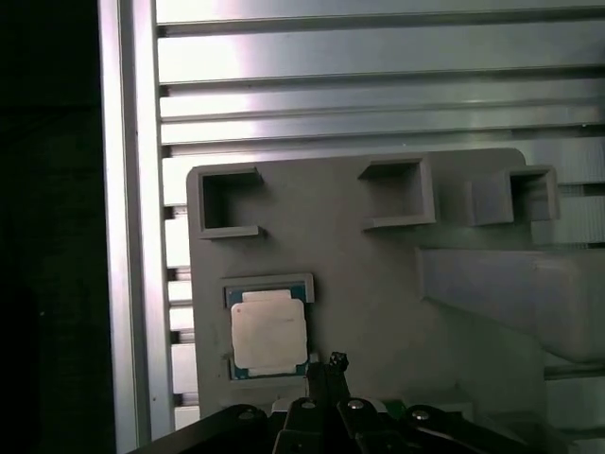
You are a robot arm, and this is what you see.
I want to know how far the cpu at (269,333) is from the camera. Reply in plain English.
Roughly 21.7 centimetres.

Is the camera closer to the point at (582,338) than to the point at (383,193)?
Yes.

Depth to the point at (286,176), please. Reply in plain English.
It's about 23.7 centimetres away.

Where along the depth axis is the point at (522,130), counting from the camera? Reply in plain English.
About 24.8 centimetres from the camera.

